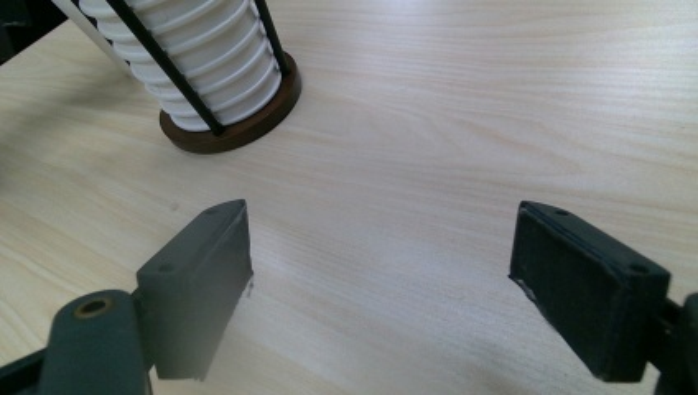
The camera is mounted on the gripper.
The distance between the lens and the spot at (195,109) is 21 centimetres.
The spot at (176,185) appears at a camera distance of 23 centimetres.
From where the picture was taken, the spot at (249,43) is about 21 centimetres away.
